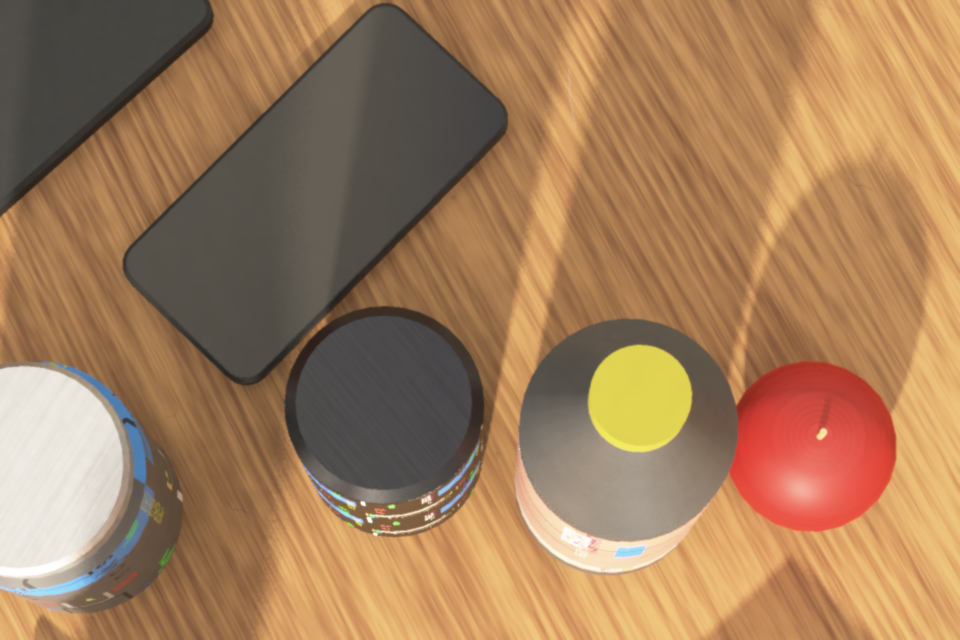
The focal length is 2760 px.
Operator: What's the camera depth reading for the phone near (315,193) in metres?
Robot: 1.038 meters
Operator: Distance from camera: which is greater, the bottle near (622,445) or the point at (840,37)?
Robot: the point at (840,37)
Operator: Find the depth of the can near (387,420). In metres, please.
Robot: 0.908 meters
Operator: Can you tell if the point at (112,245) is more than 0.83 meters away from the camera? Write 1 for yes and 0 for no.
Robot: 1
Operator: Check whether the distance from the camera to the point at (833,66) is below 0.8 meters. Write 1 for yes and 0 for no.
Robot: 0
